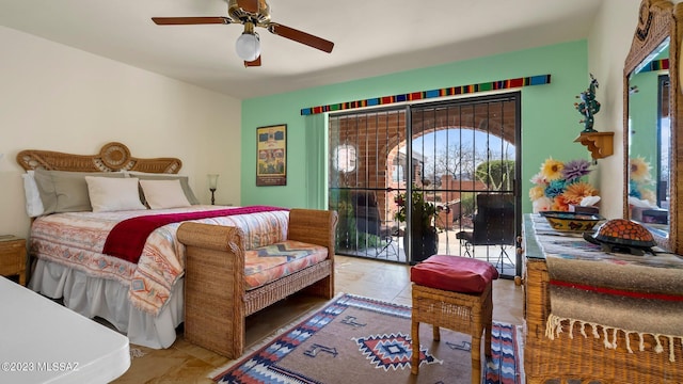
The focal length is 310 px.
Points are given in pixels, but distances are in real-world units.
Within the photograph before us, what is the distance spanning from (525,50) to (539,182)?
1603mm

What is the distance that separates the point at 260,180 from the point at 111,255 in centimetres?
291

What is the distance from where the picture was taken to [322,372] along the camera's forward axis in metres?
1.71

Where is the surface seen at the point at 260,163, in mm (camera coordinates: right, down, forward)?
(-1306, -458, 4984)

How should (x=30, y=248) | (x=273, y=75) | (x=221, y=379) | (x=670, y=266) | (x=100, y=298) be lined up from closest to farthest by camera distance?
(x=670, y=266), (x=221, y=379), (x=100, y=298), (x=30, y=248), (x=273, y=75)

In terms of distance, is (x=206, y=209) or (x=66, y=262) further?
(x=206, y=209)

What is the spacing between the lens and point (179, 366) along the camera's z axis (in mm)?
1763

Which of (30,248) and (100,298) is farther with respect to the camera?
(30,248)

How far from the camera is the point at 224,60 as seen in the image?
352cm

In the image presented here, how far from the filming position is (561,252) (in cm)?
103

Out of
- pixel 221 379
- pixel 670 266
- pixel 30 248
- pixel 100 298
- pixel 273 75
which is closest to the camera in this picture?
pixel 670 266

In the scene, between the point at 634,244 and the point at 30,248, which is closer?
the point at 634,244

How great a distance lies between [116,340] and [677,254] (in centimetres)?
154

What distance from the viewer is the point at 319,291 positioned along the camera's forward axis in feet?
9.29

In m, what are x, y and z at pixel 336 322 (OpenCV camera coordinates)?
(-0.04, 0.98, 2.31)

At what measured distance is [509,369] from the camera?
172cm

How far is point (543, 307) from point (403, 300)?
1.89m

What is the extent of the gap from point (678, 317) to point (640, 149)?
0.97 metres

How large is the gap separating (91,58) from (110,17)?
1085 mm

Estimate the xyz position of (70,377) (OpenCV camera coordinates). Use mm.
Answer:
(-335, 229, 381)

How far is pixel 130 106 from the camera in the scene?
373cm

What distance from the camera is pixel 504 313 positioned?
246 cm

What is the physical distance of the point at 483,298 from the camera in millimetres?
1562
